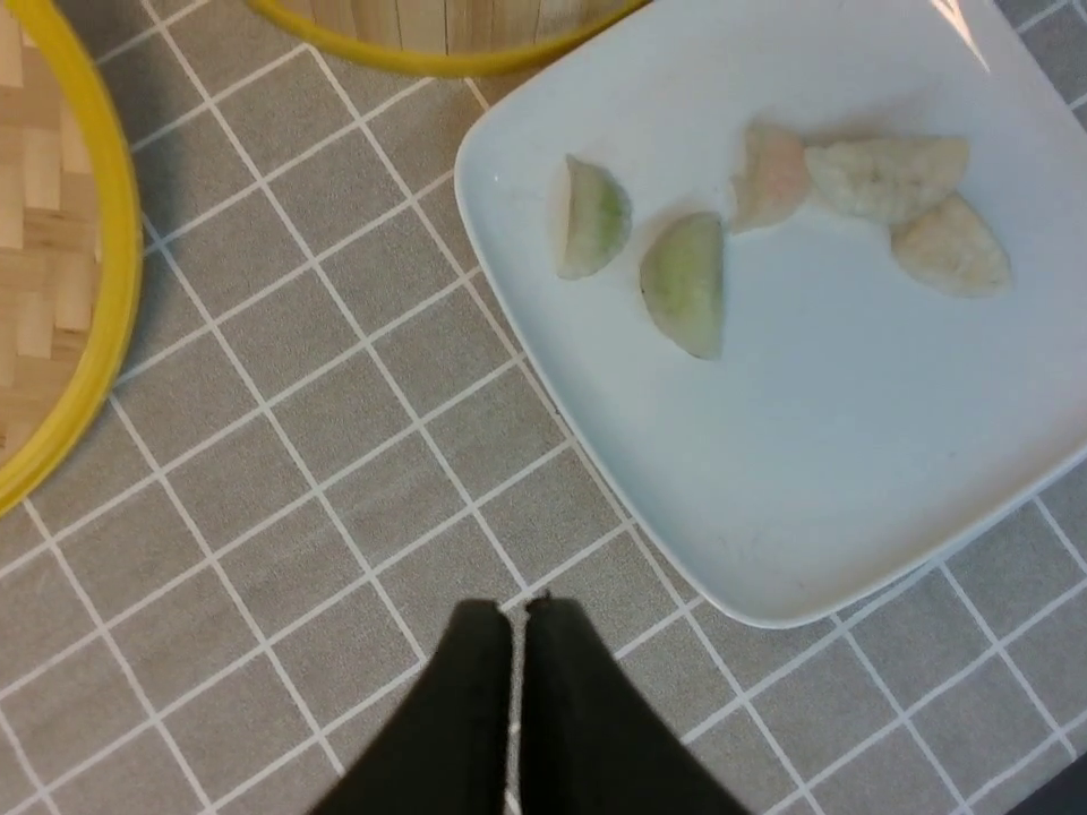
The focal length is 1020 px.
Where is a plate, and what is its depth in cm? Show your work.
Position in the image: (812, 460)
Opposite edges: (576, 433), (1056, 94)
Apparent size = sqrt((1056 - 576)^2 + (433 - 94)^2) = 588 px
Physical size ≈ 24.0 cm
Distance from the camera = focal length * physical size / apparent size = 1020 * 24.0 / 588 = 41.6 cm
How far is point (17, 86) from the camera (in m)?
0.372
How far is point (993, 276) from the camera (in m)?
0.405
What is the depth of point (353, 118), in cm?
42.1
